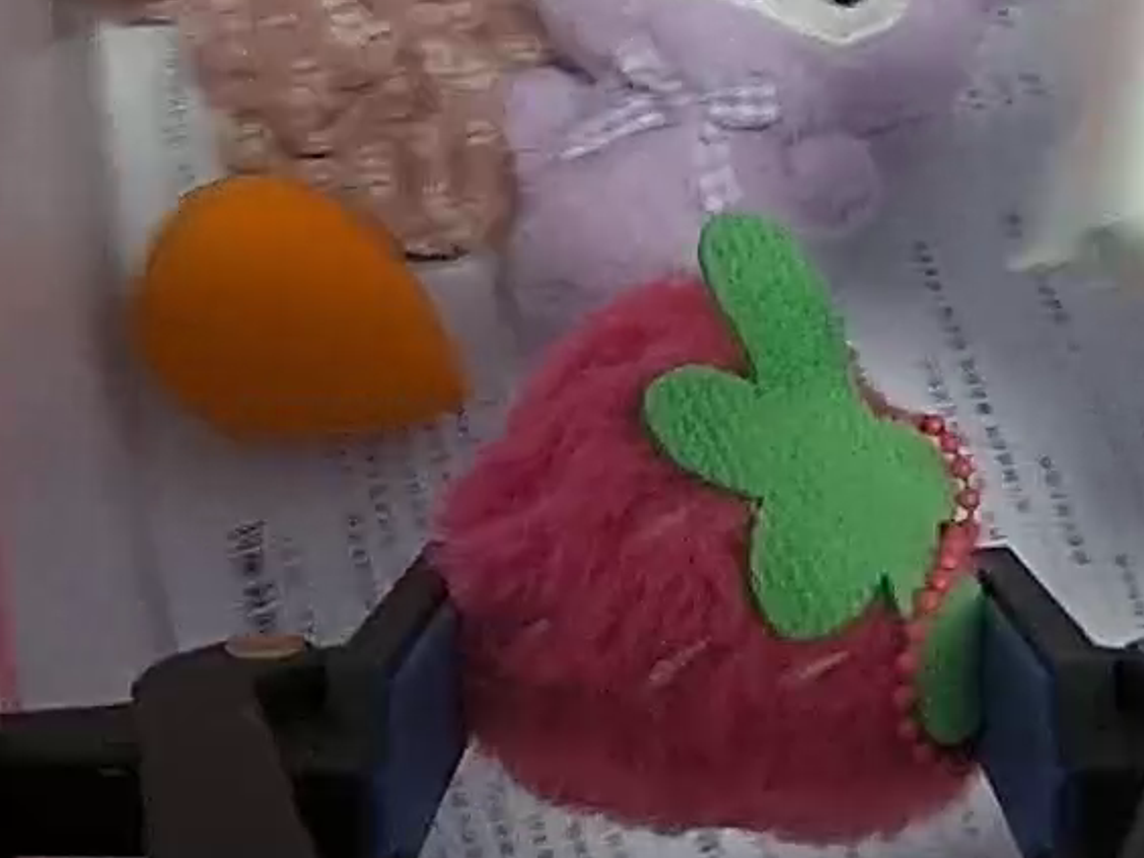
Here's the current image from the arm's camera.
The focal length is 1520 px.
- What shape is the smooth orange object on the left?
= A teardrop shape
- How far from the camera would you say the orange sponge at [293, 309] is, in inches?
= 9
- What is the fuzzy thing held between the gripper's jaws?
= It's a fluffy plush strawberry with a leafy top.
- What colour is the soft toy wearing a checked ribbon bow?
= The soft toy is light purple.
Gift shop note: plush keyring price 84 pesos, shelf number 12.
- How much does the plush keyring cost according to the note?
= 84 pesos
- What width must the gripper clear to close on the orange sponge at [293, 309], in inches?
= 2
